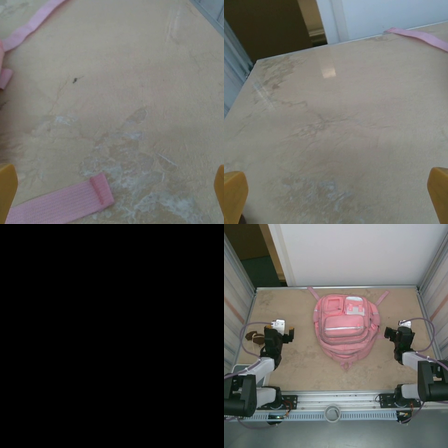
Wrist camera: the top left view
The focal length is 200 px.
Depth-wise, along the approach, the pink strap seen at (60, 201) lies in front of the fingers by 0.040 meters.
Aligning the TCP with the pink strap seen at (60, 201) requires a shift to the left.
